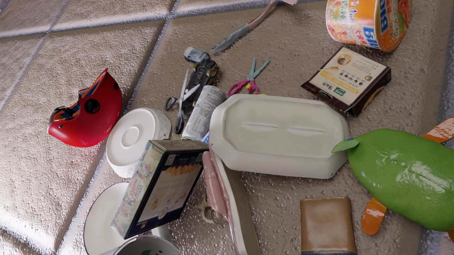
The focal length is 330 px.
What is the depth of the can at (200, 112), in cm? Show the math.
Edge pixels: (216, 87), (192, 139)
True span across the view ≈ 14.0 cm
Apparent span = √((216 − 192)² + (139 − 87)²) = 57 px
Depth = focal length × true span ÷ apparent span = 330 × 14.0 ÷ 57 = 81.1 cm
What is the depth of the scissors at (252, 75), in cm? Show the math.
Edge pixels: (228, 95), (269, 60)
True span across the view ≈ 13.2 cm
Apparent span = √((269 − 228)² + (95 − 60)²) = 54 px
Depth = focal length × true span ÷ apparent span = 330 × 13.2 ÷ 54 = 80.7 cm
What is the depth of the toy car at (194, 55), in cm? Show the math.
Edge pixels: (185, 49), (209, 58)
True span across the view ≈ 7.0 cm
Apparent span = √((209 − 185)² + (58 − 49)²) = 26 px
Depth = focal length × true span ÷ apparent span = 330 × 7.0 ÷ 26 = 88.8 cm
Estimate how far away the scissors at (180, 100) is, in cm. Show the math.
Edge pixels: (188, 68), (177, 134)
True span across the view ≈ 17.0 cm
Apparent span = √((188 − 177)² + (134 − 68)²) = 67 px
Depth = focal length × true span ÷ apparent span = 330 × 17.0 ÷ 67 = 83.7 cm
